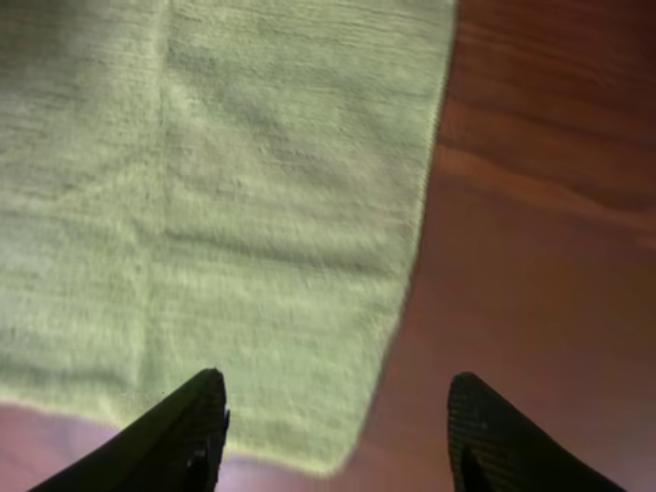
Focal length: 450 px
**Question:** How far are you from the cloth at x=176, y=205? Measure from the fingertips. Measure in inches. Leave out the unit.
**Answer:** 8

